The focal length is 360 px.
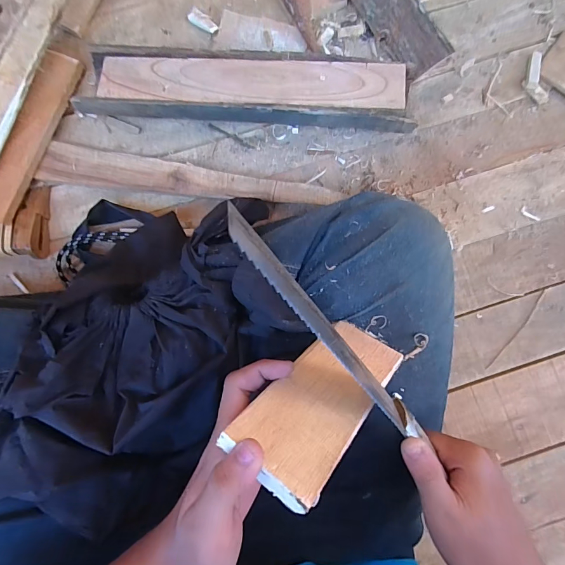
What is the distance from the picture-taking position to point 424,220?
30.4cm

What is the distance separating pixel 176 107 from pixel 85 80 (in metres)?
0.164

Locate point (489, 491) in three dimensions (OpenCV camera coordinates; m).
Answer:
(0.142, 0.144, 0.246)

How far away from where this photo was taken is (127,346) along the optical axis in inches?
11.55

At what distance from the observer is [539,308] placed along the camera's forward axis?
497mm

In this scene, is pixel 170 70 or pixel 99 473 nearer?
pixel 99 473

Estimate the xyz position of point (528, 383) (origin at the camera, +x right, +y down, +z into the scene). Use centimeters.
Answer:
(33.8, 13.8, 49.1)

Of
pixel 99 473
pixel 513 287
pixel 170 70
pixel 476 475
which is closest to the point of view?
pixel 476 475

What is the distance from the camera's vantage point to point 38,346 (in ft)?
0.923

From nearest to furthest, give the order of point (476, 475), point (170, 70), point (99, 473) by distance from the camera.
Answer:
1. point (476, 475)
2. point (99, 473)
3. point (170, 70)

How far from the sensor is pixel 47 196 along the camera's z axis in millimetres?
492

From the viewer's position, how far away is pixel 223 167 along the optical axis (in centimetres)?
50.7

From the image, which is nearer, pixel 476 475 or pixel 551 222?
pixel 476 475

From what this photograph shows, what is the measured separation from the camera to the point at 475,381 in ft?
1.607

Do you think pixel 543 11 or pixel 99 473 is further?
pixel 543 11

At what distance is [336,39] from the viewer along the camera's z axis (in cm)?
52.0

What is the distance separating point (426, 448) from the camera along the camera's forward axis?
9.27 inches

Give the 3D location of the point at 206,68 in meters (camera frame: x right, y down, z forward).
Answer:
(-0.098, -0.274, 0.457)

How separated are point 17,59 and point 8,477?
476 millimetres

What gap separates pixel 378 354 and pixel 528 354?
0.340 metres

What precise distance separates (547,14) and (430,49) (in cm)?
20.4

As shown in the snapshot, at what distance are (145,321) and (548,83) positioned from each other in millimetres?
642

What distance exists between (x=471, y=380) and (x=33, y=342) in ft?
1.670
